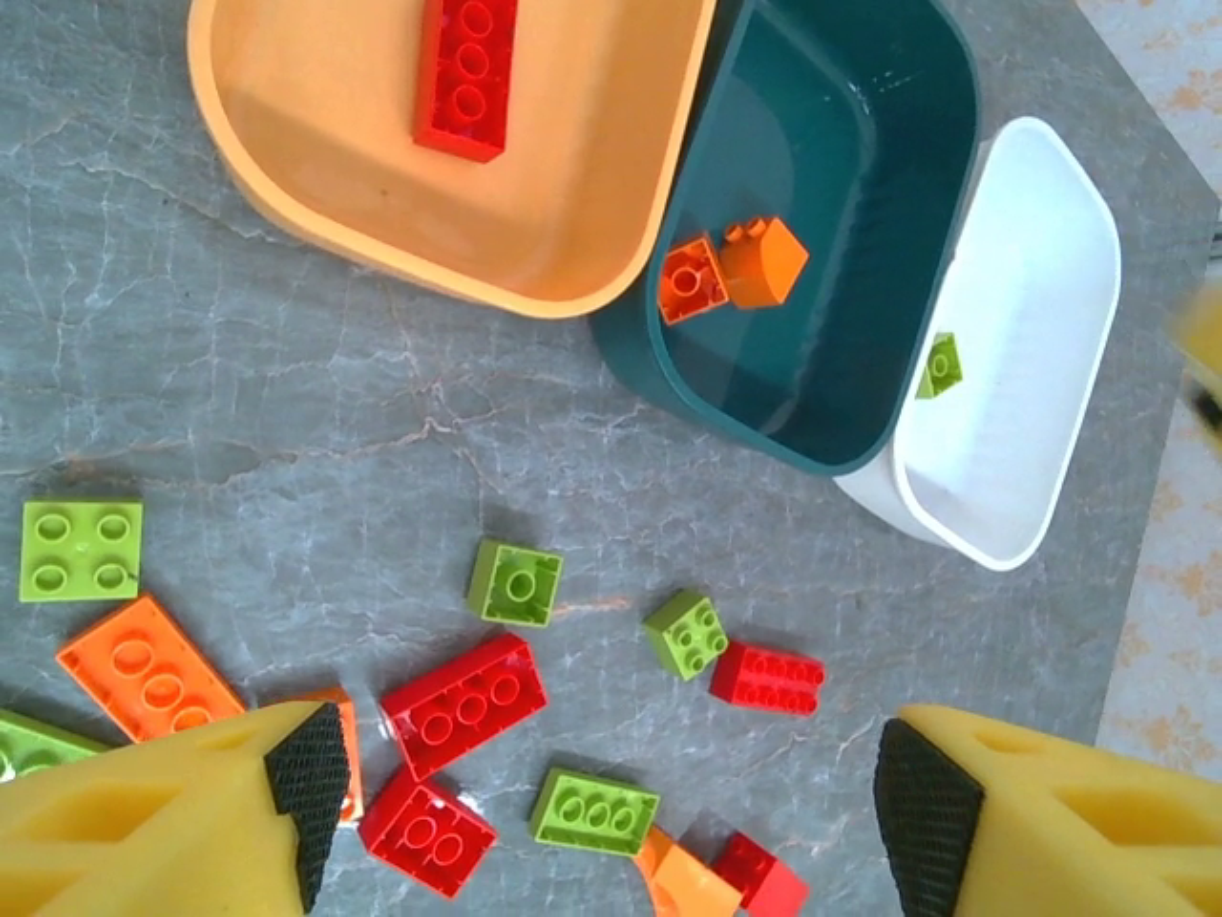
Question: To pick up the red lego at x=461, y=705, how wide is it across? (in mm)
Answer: 37

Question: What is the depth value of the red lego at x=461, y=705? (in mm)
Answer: 310

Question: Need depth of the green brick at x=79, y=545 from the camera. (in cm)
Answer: 23.8

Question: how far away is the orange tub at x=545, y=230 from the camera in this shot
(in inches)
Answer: 13.0

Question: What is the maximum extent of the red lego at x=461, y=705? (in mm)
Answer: 62

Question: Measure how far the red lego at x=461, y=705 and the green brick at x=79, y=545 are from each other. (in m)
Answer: 0.151

